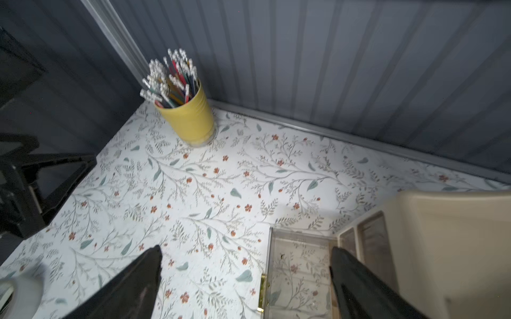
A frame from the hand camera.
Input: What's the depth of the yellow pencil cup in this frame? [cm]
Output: 41.0
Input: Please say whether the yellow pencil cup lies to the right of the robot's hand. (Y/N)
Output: N
